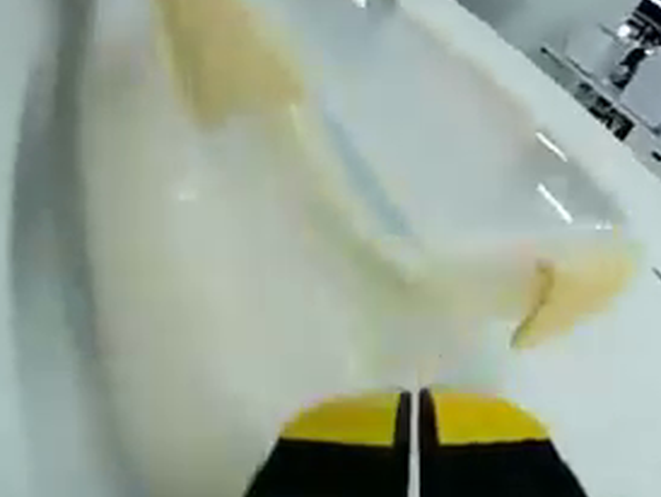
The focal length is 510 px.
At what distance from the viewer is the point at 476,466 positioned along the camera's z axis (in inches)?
3.29

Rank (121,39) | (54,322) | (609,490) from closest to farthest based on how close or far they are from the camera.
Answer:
(54,322) → (609,490) → (121,39)

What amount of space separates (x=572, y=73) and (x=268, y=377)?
2874mm

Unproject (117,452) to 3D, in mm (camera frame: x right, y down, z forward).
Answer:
(-51, 49, 107)

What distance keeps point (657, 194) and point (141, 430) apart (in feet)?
3.004

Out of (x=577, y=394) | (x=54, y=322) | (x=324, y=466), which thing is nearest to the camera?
(x=324, y=466)

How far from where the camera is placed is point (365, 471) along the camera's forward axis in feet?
0.277

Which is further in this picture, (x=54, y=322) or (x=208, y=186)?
(x=208, y=186)

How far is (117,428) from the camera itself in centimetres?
11.1

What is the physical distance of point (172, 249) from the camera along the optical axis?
16.3 centimetres

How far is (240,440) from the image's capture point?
0.416 feet

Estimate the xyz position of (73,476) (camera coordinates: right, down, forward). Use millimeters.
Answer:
(-59, 53, 96)

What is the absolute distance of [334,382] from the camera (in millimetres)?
157

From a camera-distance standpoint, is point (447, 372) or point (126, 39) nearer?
point (447, 372)

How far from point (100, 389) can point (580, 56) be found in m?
3.013

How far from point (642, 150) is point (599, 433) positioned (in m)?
2.449

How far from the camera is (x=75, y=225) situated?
147 mm

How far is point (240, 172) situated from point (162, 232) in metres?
0.058

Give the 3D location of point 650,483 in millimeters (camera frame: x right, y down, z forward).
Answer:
(139, 116, 182)

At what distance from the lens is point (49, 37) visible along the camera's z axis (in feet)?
0.671

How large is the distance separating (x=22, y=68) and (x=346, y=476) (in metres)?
0.199

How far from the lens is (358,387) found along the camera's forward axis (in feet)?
0.526

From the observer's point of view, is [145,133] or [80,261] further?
[145,133]
